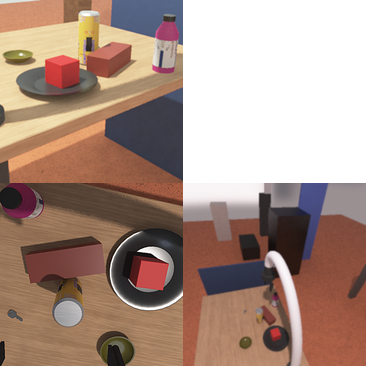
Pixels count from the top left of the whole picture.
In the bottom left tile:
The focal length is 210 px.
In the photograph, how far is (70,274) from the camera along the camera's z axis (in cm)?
41.4

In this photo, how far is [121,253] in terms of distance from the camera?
17.54 inches

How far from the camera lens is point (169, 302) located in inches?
18.85

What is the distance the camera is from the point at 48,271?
409mm

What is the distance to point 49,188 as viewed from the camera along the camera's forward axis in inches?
16.25

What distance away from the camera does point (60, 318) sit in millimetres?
343

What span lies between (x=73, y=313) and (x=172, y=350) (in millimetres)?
312

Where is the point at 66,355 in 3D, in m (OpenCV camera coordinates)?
(-0.061, 0.195, 0.514)

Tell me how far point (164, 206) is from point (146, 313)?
0.238m

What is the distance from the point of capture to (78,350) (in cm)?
51.3

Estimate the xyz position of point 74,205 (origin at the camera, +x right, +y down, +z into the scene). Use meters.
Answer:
(-0.034, -0.143, 0.425)

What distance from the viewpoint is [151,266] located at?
1.345 ft
